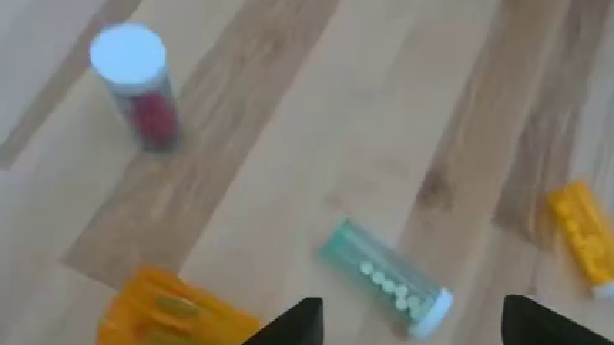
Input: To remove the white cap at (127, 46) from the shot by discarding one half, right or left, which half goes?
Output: left
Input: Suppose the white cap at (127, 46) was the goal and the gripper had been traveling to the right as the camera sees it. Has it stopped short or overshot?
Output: overshot
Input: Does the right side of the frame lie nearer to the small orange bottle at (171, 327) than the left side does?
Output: no
